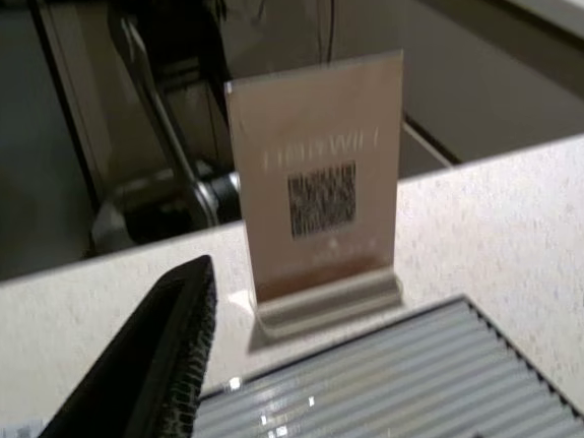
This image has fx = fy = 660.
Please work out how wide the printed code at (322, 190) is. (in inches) About 1.7 in.
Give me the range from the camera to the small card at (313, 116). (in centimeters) About 35.9 cm.
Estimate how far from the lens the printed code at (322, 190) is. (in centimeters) About 39.3 cm.
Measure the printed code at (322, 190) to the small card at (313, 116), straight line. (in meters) About 0.048 m.
